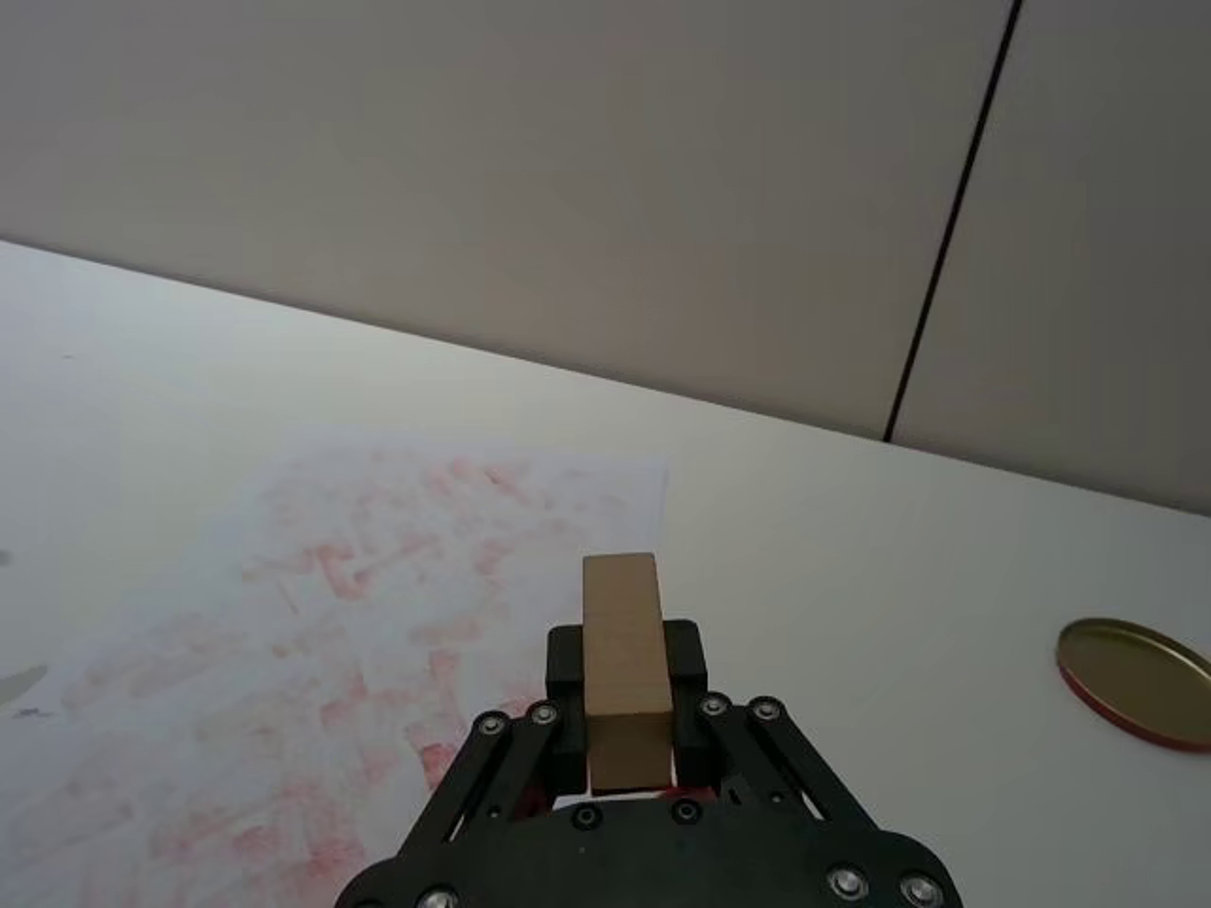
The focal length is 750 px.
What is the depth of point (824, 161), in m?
0.413
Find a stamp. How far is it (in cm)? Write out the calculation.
Location: (619, 627)
Endpoints: (582, 675), (669, 671)
Size in pixels = sqrt((669 - 582)**2 + (675 - 671)**2) = 87 px
True size ~ 1.8 cm
Distance = focal length * true size / size in pixels = 750 * 1.8 / 87 = 15.5 cm
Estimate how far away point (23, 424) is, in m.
0.396
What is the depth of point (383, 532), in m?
0.346
